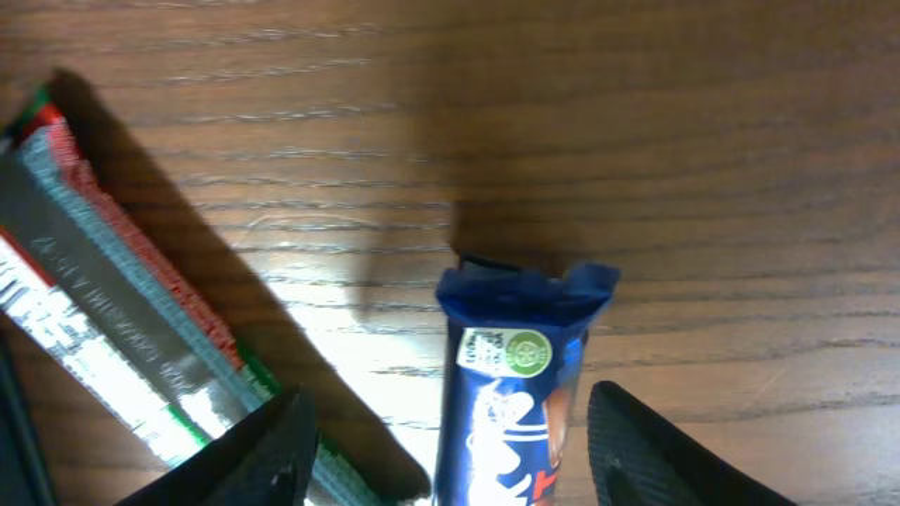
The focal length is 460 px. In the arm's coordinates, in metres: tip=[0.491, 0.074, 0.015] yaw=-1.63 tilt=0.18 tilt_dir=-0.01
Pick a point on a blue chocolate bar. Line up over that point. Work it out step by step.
Blue chocolate bar: at (508, 408)
Where the gripper would land: (445, 392)
Error right in the image ~ 0.013 m
Error up in the image ~ -0.002 m
Image right, in the arm's axes = (cos(yaw), sin(yaw)) = (cos(-1.63), sin(-1.63)) = (-0.059, -0.998)
Image up, in the arm's axes = (-sin(yaw), cos(yaw)) = (0.998, -0.059)
Move = error right * image right + error up * image up = 0.013 * (-0.059, -0.998) + (-0.002) * (0.998, -0.059) = (-0.003, -0.013) m
Target = tip + move = (0.491, 0.074) + (-0.003, -0.013) = (0.488, 0.061) m
Length of the move = sqrt((-0.003)**2 + (-0.013)**2) = 0.013 m
Lined up before the move (within 0.02 m)? 0.013 < 0.02, so yes
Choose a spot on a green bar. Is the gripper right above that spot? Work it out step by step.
Green bar: at (114, 323)
Where the gripper would land: (445, 392)
Error right in the image ~ -0.072 m
Error up in the image ~ 0.018 m
Image right, in the arm's axes = (cos(yaw), sin(yaw)) = (cos(-1.63), sin(-1.63)) = (-0.059, -0.998)
Image up, in the arm's axes = (-sin(yaw), cos(yaw)) = (0.998, -0.059)
Move = error right * image right + error up * image up = -0.072 * (-0.059, -0.998) + 0.018 * (0.998, -0.059) = (0.022, 0.071) m
Target = tip + move = (0.491, 0.074) + (0.022, 0.071) = (0.513, 0.145) m
Length of the move = sqrt(0.022**2 + 0.071**2) = 0.074 m
Lined up (within 0.02 m)? 0.074 >= 0.02, so no
